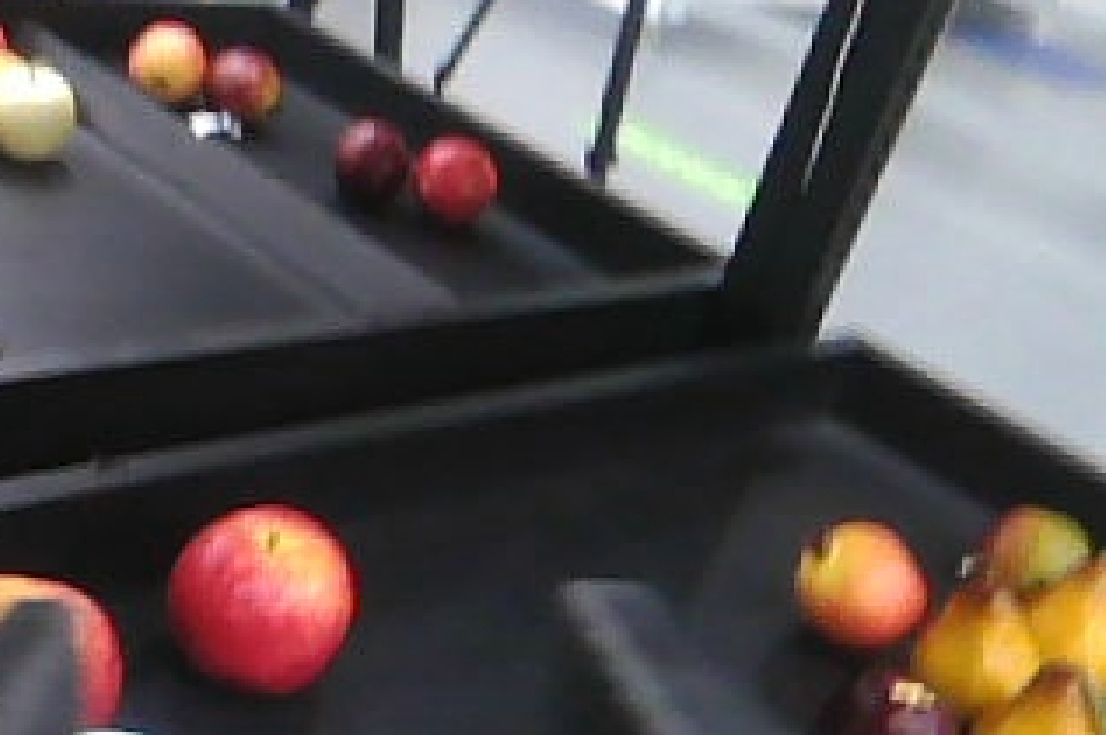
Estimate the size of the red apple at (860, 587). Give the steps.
True span ~ 7.7 cm
Edge pixels: (819, 630), (905, 543)
Span in pixels = sqrt((905 - 819)**2 + (630 - 543)**2) = 122 px
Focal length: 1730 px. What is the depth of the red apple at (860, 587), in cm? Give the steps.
Distance = focal length * true span / span in pixels = 1730 * 7.7 / 122 = 109.2 cm
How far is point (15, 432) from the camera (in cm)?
101.5
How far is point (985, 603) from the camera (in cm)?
104.9
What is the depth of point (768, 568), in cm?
116.4
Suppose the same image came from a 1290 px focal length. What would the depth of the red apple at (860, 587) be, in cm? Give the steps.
Distance = focal length * true span / span in pixels = 1290 * 7.7 / 122 = 81.4 cm
